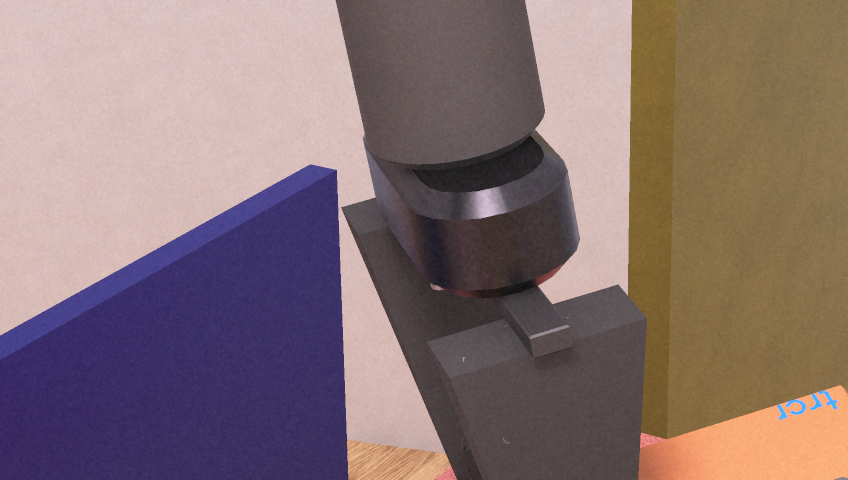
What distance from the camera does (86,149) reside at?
122.58 inches

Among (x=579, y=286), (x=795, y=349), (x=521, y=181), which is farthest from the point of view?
(x=579, y=286)

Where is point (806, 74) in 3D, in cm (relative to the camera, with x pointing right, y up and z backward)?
(29.3, 12.7, -181.5)

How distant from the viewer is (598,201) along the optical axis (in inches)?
114.29

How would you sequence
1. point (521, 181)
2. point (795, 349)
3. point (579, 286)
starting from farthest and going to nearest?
point (579, 286), point (795, 349), point (521, 181)

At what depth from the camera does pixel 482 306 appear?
0.631m

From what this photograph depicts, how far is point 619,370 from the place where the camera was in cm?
54.9

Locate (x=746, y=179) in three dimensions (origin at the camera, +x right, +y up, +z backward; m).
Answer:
(0.239, 0.045, -1.755)

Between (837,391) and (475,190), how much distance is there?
0.143 m

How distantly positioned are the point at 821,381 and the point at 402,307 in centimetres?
139.4

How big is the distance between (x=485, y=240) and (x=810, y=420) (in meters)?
0.131

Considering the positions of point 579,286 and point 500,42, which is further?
point 579,286

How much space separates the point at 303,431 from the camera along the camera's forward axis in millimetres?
1489

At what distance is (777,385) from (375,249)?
51.63 inches

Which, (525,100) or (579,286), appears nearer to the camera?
(525,100)

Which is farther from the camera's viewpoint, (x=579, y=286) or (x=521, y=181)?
(x=579, y=286)

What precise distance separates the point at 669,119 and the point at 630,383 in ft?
3.572

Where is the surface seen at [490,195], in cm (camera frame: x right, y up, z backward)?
(1.5, 1.0, -54.2)

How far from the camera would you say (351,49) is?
0.554 m

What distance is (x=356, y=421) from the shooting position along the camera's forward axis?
10.295 ft

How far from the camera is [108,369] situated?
4.279 feet

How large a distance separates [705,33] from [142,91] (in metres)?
1.517

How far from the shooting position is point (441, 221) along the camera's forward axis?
1.784ft
